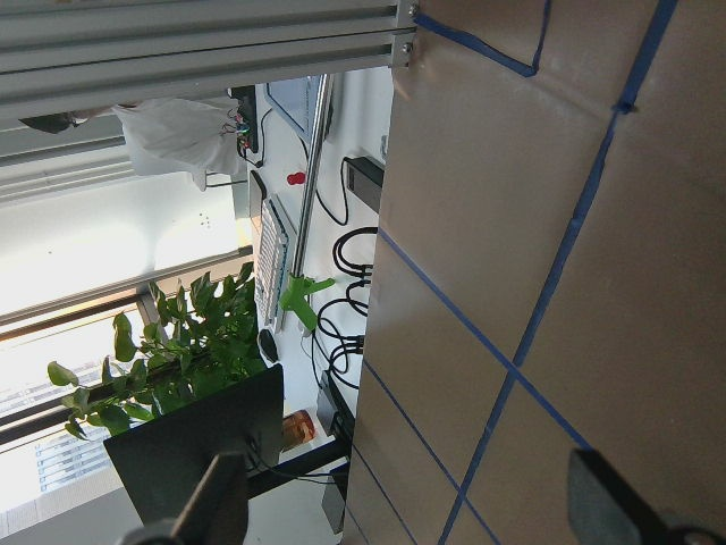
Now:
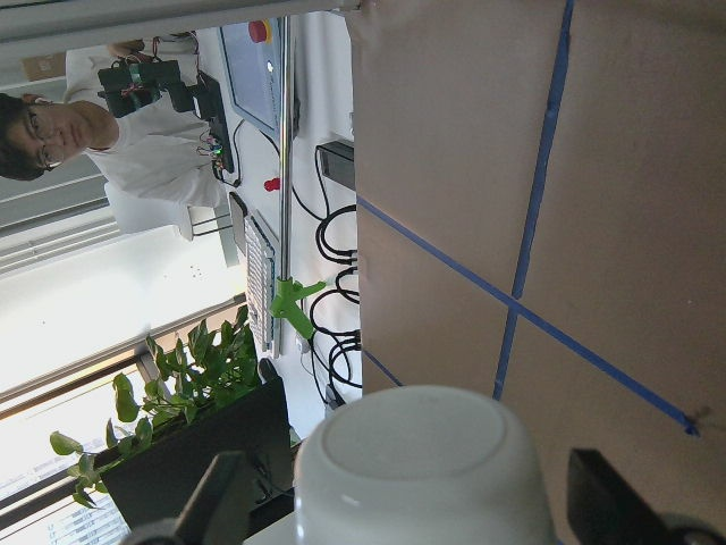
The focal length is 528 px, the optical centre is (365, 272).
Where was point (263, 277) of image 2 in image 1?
[274, 260]
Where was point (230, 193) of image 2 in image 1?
[251, 171]
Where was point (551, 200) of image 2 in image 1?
[563, 296]
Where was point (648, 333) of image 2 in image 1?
[630, 433]
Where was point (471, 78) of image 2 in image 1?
[505, 165]
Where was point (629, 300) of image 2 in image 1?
[618, 401]
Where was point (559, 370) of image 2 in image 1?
[545, 438]
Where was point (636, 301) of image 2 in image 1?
[625, 404]
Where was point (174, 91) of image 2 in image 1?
hidden
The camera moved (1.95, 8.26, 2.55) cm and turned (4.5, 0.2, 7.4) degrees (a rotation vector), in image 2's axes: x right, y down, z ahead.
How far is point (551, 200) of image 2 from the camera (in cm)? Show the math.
Match in image 1: (563, 296)
Lens distortion: small
Corrected for the turn = (563, 296) rotated by (-4.5, -0.2, -7.4) degrees = (566, 312)
Disparity in y = 312 - 200 = 112 px
Pixels from centre = 312 - 272 = 40 px
Depth = (focal length * move down - pixels from centre * move ahead) / disparity = (528 * 8.26 - 40 * 2.55) / 112 = (4361.28 - 102) / 112 = 4259.28 / 112 = 38.0 cm
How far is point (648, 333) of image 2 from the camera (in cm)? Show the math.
Match in image 1: (630, 433)
Lens distortion: small
Corrected for the turn = (630, 433) rotated by (-4.5, -0.2, -7.4) degrees = (656, 442)
Disparity in y = 442 - 333 = 109 px
Pixels from centre = 442 - 272 = 170 px
Depth = (focal length * move down - pixels from centre * move ahead) / disparity = (528 * 8.26 - 170 * 2.55) / 109 = (4361.28 - 433.5) / 109 = 3927.78 / 109 = 36.0 cm
